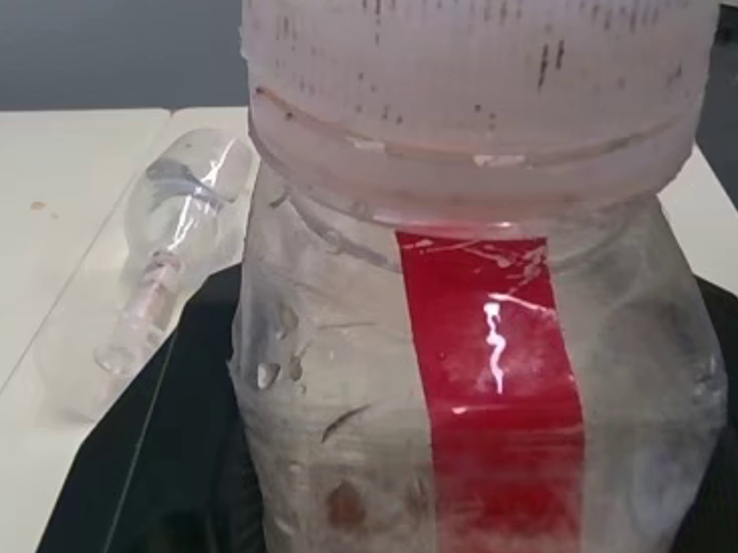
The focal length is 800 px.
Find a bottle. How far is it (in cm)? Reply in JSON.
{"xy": [480, 378], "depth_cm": 5.9}
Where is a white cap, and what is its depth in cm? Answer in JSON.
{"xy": [440, 79], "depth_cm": 5.5}
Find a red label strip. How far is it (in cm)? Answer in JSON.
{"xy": [507, 418], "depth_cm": 5.8}
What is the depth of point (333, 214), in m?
0.063
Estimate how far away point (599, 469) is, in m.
0.061
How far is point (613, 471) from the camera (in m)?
0.061
